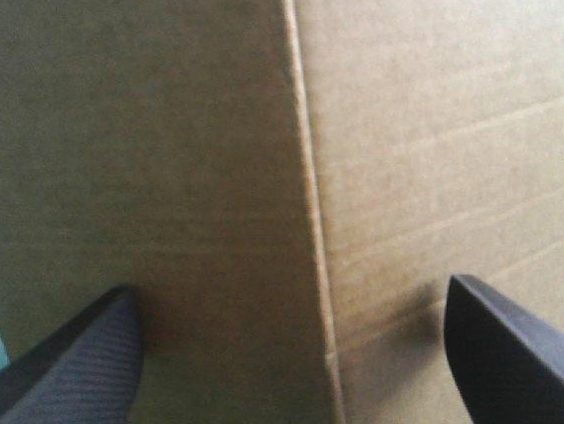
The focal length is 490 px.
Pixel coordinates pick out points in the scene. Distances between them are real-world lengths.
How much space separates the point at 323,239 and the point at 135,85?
0.052 meters

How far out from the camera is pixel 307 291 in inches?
3.86

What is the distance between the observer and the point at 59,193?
5.07 inches

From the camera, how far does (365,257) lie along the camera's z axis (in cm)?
10.5

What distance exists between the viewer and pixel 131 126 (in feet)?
0.357

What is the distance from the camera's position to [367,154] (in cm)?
10.1

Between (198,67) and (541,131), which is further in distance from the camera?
(541,131)

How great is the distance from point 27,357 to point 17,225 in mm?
68

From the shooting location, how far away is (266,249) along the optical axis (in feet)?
0.328

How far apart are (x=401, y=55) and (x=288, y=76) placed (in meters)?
0.031

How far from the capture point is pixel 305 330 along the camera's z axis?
101 mm

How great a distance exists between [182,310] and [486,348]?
6.7 cm

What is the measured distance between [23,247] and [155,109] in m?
0.071

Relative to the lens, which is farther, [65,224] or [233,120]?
[65,224]

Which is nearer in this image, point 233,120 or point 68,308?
point 233,120

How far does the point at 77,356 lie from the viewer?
0.294 feet

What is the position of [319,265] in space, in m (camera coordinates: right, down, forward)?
(0.007, 0.010, 0.096)

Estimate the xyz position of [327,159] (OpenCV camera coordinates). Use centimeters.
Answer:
(0.9, -1.0, 9.3)

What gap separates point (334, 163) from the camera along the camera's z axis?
0.311ft

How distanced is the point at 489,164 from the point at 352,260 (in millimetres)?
55

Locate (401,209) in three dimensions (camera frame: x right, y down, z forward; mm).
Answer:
(27, -1, 110)
